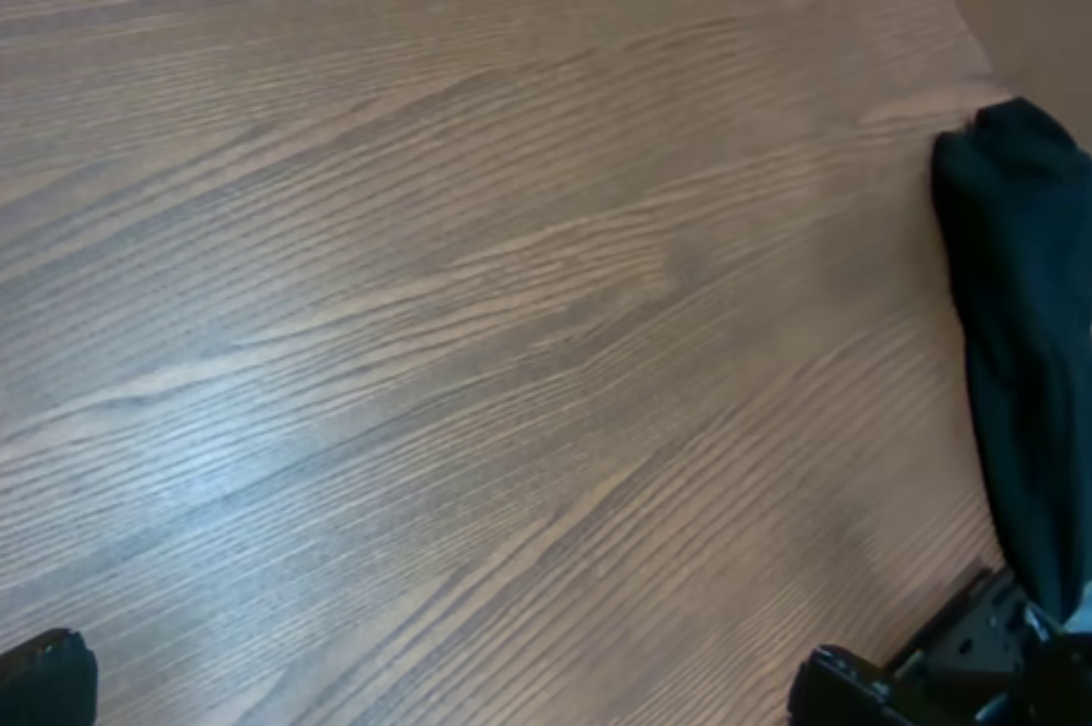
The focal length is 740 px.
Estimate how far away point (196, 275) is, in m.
0.398
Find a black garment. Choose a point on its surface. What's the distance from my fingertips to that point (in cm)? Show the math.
Where the fingertips would meet: at (440, 670), depth ≈ 9.5 cm
Black garment: at (1018, 182), depth ≈ 63.5 cm
Ahead = object depth - fingertip depth = 63.5 - 9.5 = 54.0 cm
Right of the fingertips ≈ 49.7 cm
Down from the fingertips ≈ -23.2 cm
Straight-line distance = sqrt(ahead^2 + right^2 + down^2) = sqrt(54.0^2 + 49.7^2 + (-23.2)^2) = 77.0 cm
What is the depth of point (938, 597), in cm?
54.0
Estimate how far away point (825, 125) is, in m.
0.639
